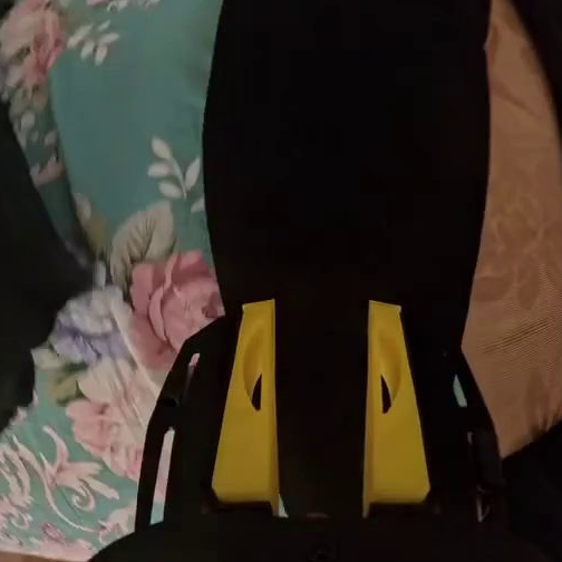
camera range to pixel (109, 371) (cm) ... 36.3
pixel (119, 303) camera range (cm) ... 35.1
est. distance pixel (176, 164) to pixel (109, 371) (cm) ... 26.6
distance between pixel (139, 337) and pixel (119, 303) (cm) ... 4.6
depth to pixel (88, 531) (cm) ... 38.6
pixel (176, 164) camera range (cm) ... 34.5
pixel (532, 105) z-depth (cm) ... 35.8
